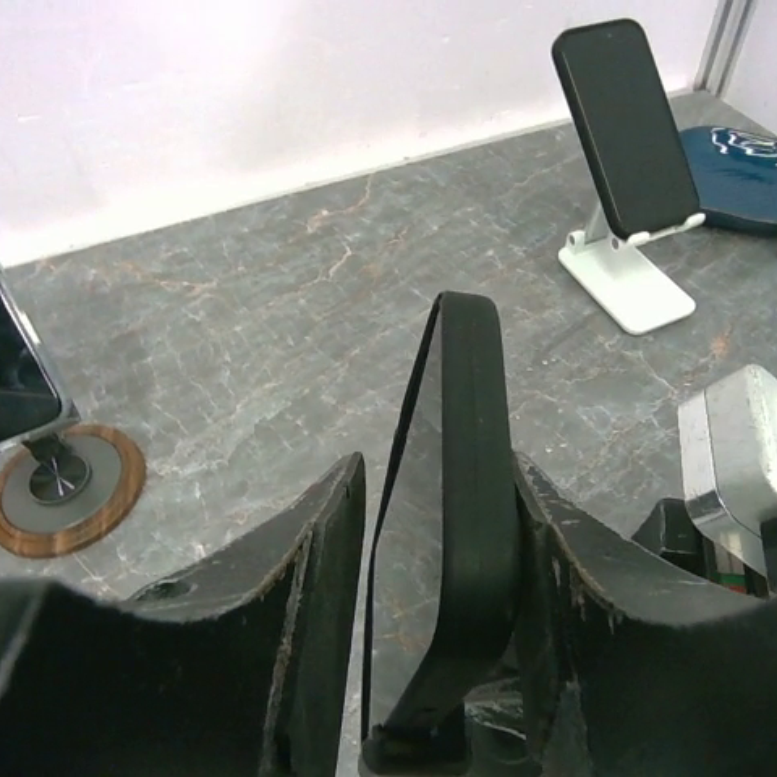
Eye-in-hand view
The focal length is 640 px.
State the lateral offset of the phone located at (606, 68) with respect to the gripper tips. Reply in plain English.
Close to 11.7cm right.
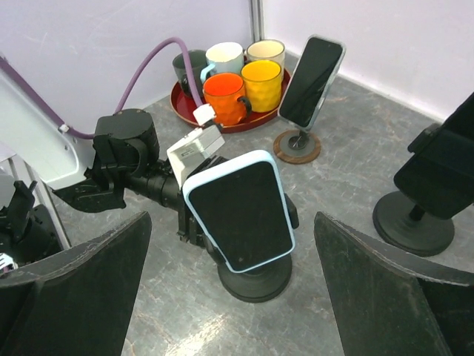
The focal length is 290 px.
State the lateral offset of the phone located at (320, 61) with respect to the gripper tips. Reply in plain English.
Close to 14.6cm right.
